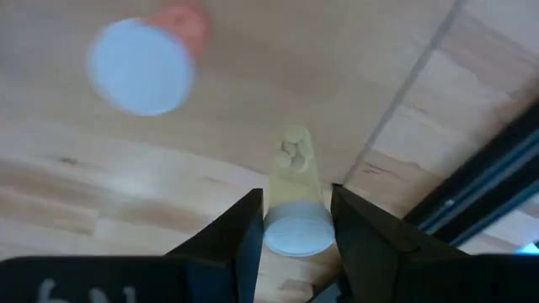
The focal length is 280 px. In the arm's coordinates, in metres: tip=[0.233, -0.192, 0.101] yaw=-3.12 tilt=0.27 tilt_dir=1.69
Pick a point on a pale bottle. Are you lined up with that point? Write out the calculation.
Pale bottle: pixel (294, 168)
Going straight down, the gripper lands at: (298, 199)
Gap right in the picture: about -0.002 m
Gap up in the picture: about 0.012 m
Picture right, in the arm's axes = (cos(yaw), sin(yaw)) = (cos(-3.12), sin(-3.12)) = (-1.000, -0.022)
Picture up, in the arm's axes = (-sin(yaw), cos(yaw)) = (0.022, -1.000)
Move = gap right * picture right + gap up * picture up = -0.002 * (-1.000, -0.022) + 0.012 * (0.022, -1.000) = (0.002, -0.012) m
Goal = tip + move = (0.233, -0.192) + (0.002, -0.012) = (0.235, -0.204) m
Distance to move = sqrt(0.002^2 + (-0.012)^2) = 0.012 m
Lined up (within 0.02 m)? 0.012 < 0.02, so yes
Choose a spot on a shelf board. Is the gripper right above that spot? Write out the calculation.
Shelf board: pixel (210, 176)
Going straight down, the gripper lands at: (298, 199)
Gap right in the picture: about -0.063 m
Gap up in the picture: about -0.083 m (measured in the arm's xy plane; from this camera angle, the point appears above the landing spot)
Picture right, in the arm's axes = (cos(yaw), sin(yaw)) = (cos(-3.12), sin(-3.12)) = (-1.000, -0.022)
Picture up, in the arm's axes = (-sin(yaw), cos(yaw)) = (0.022, -1.000)
Move = gap right * picture right + gap up * picture up = -0.063 * (-1.000, -0.022) + (-0.083) * (0.022, -1.000) = (0.061, 0.084) m
Goal = tip + move = (0.233, -0.192) + (0.061, 0.084) = (0.294, -0.108) m
Distance to move = sqrt(0.061^2 + 0.084^2) = 0.104 m
Lined up (within 0.02 m)? 0.104 >= 0.02, so no
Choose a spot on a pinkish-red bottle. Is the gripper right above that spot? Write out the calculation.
Pinkish-red bottle: pixel (144, 62)
Going straight down, the gripper lands at: (298, 199)
Gap right in the picture: about -0.047 m
Gap up in the picture: about 0.055 m
Picture right, in the arm's axes = (cos(yaw), sin(yaw)) = (cos(-3.12), sin(-3.12)) = (-1.000, -0.022)
Picture up, in the arm's axes = (-sin(yaw), cos(yaw)) = (0.022, -1.000)
Move = gap right * picture right + gap up * picture up = -0.047 * (-1.000, -0.022) + 0.055 * (0.022, -1.000) = (0.048, -0.054) m
Goal = tip + move = (0.233, -0.192) + (0.048, -0.054) = (0.281, -0.246) m
Distance to move = sqrt(0.048^2 + (-0.054)^2) = 0.072 m
Lined up (within 0.02 m)? 0.072 >= 0.02, so no
